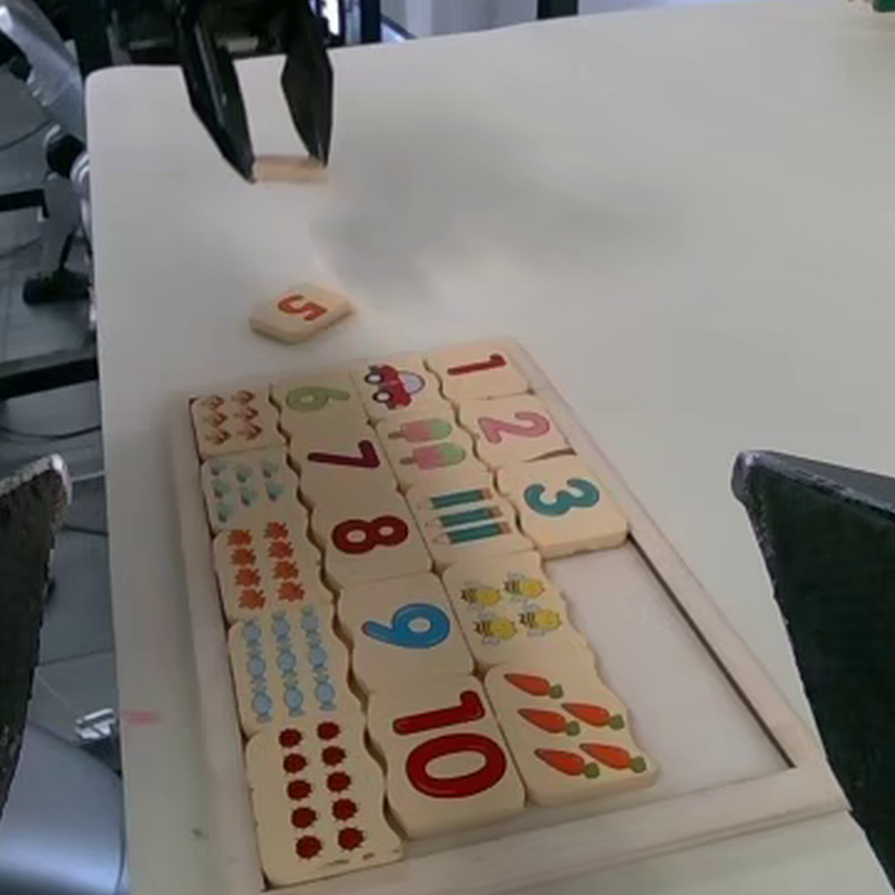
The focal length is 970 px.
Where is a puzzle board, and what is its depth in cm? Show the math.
Pixel: (453, 590)
Opposite edges: (198, 677), (683, 565)
Apparent size = sqrt((683 - 198)^2 + (677 - 565)^2) = 498 px
Real size: about 12.9 cm
Distance from the camera = focal length * real size / apparent size = 970 * 12.9 / 498 = 25.1 cm
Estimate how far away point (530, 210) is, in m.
0.46
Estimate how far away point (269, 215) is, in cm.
48.3
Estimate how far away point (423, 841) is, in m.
0.20
